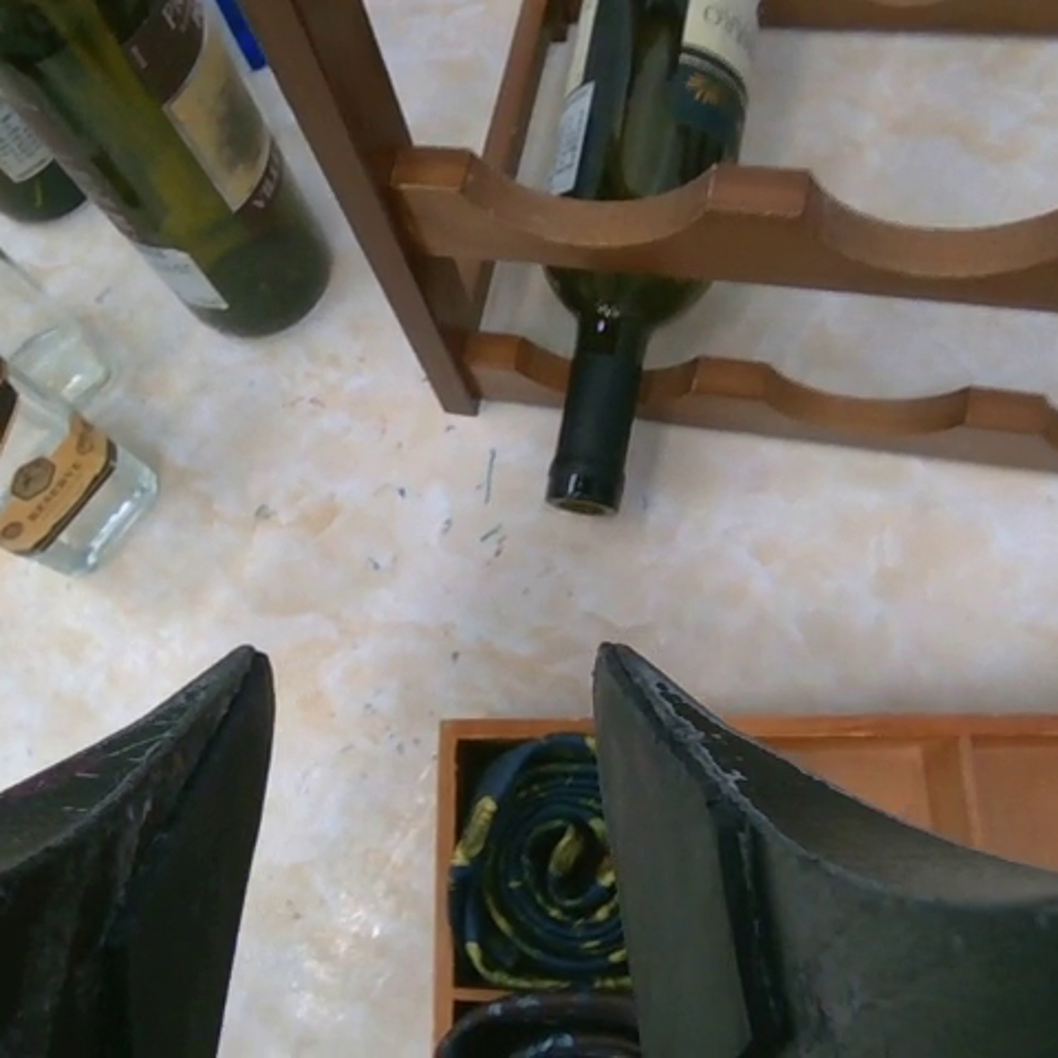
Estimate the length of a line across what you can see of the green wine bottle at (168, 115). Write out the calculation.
Actual size ≈ 7.0 cm
Edge pixels: (85, 189), (233, 60)
Size in the image = √((233 - 85)² + (189 - 60)²) = 196 px
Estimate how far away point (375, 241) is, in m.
0.297
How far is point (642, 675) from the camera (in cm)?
12.8
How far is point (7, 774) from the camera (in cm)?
41.3
